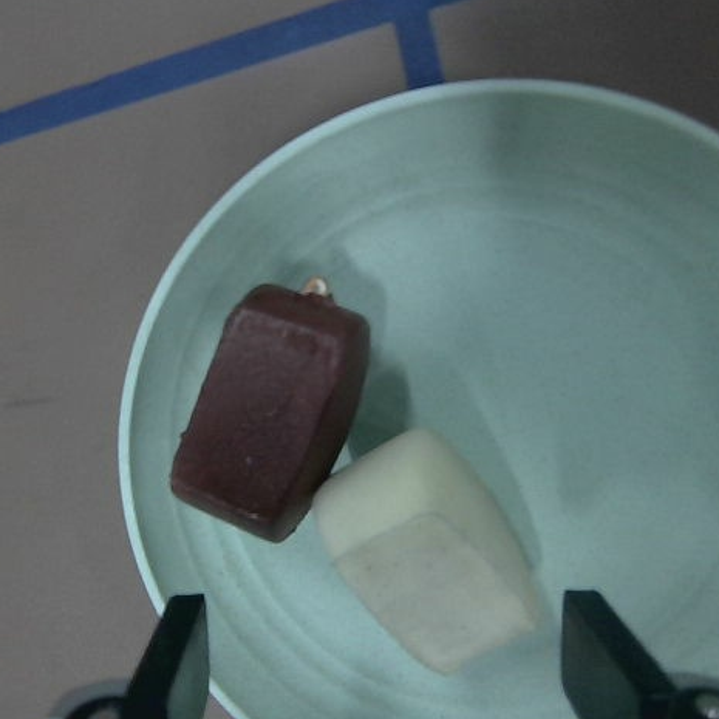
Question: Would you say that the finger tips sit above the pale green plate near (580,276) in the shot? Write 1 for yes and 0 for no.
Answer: 0.

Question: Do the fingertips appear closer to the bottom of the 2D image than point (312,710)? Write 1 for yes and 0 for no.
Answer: 0.

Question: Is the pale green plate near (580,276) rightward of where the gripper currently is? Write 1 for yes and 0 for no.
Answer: 1

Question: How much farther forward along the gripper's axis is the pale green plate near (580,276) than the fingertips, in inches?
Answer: The pale green plate near (580,276): 1.6 in.

